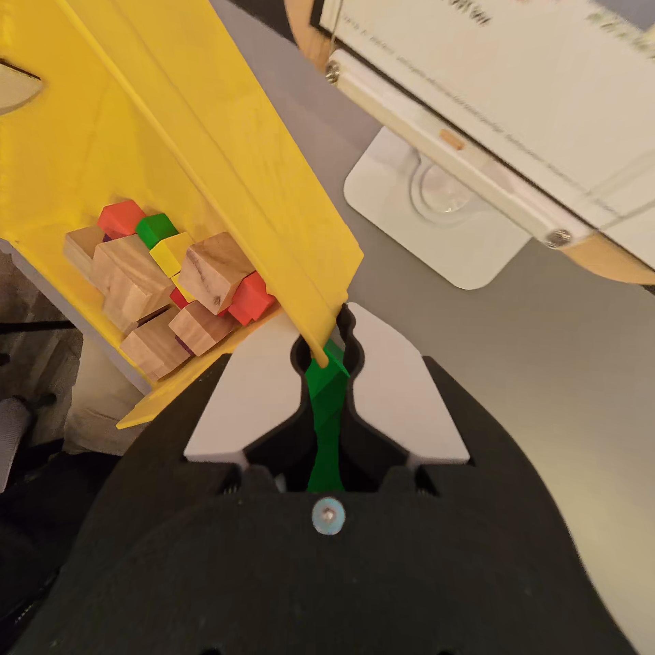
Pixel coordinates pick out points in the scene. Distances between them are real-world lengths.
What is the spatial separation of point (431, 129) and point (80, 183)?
0.280 meters

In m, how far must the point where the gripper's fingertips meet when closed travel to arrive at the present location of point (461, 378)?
0.285

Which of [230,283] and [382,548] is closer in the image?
[382,548]

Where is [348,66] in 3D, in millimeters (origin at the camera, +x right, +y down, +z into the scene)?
(14, -182, 191)

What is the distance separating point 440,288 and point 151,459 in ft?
1.167

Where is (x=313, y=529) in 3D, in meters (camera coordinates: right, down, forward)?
(-0.002, 0.035, 0.048)

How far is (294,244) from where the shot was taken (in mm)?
120

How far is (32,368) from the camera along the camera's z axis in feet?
4.976

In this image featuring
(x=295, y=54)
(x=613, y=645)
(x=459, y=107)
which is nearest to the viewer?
(x=613, y=645)

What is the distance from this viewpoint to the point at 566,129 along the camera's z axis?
152 mm

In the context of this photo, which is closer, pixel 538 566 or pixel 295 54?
pixel 538 566

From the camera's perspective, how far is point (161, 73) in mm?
91

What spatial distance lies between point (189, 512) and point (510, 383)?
15.35 inches

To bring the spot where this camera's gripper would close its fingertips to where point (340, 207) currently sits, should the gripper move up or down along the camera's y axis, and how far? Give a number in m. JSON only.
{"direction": "up", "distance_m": 0.154}

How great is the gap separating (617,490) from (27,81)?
0.627 meters

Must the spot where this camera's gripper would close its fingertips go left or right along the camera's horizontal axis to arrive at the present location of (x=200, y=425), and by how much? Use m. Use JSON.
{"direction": "left", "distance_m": 0.032}

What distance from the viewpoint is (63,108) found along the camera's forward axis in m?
0.177

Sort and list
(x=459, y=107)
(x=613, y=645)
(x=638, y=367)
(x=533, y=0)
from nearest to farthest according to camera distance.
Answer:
1. (x=613, y=645)
2. (x=533, y=0)
3. (x=459, y=107)
4. (x=638, y=367)

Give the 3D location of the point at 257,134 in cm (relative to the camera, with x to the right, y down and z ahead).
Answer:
(-3.2, -8.6, 12.3)

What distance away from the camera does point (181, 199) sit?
0.211 meters

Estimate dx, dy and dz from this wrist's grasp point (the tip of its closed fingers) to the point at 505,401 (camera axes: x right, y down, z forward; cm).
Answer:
(22.3, 10.3, 20.3)

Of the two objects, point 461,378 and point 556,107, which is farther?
point 461,378

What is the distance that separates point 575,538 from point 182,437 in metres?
0.494

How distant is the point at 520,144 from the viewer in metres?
0.166

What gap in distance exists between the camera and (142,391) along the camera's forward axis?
1.571 feet

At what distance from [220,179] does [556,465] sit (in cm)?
45.7

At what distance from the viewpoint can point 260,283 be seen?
0.204 metres
